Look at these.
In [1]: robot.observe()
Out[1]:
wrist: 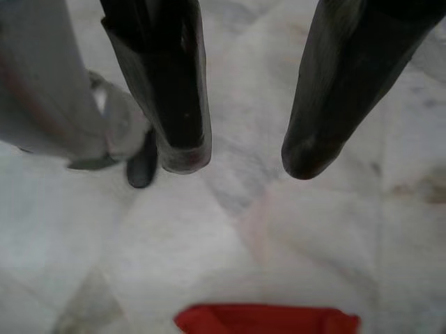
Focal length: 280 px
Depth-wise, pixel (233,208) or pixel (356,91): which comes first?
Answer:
pixel (356,91)
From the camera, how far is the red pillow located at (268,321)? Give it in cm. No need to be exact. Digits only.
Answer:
54
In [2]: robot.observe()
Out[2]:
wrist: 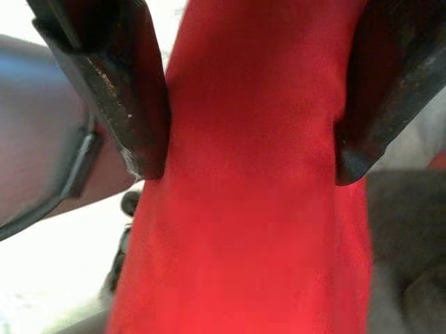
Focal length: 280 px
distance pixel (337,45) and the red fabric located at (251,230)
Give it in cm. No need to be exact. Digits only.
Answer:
5
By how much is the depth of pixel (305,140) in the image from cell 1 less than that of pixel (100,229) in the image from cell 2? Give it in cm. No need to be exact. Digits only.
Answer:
60
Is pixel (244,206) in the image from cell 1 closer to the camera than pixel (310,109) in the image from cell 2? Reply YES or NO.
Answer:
NO
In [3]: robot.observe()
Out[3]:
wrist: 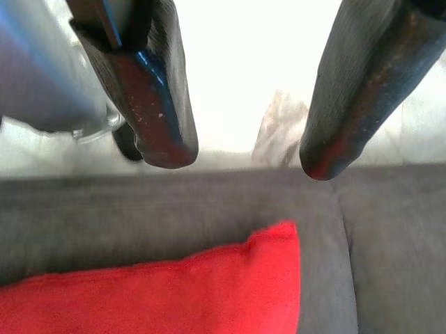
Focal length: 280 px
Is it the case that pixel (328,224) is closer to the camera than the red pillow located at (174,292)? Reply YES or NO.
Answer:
NO
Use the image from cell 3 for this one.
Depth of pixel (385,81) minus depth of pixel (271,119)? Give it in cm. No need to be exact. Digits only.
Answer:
-63
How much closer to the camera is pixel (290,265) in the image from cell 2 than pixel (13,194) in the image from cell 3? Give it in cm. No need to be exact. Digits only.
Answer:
21
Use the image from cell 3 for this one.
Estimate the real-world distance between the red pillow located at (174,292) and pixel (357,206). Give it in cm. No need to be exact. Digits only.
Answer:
24
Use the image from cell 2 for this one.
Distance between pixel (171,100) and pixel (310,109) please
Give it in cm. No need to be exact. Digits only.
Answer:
4
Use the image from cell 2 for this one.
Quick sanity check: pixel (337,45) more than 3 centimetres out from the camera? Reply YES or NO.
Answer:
YES
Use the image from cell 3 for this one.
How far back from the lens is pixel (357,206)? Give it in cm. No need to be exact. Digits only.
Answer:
33
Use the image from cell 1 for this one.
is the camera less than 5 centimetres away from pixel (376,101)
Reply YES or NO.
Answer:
NO
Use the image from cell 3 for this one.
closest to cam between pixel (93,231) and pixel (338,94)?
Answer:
pixel (338,94)
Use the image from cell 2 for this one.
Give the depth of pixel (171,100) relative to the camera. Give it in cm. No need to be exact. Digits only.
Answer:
7
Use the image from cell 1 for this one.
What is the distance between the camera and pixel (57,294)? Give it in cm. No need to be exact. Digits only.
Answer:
57
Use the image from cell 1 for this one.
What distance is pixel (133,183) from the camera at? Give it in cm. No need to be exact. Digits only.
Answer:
57
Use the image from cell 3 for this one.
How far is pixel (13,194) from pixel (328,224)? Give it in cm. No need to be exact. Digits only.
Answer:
33
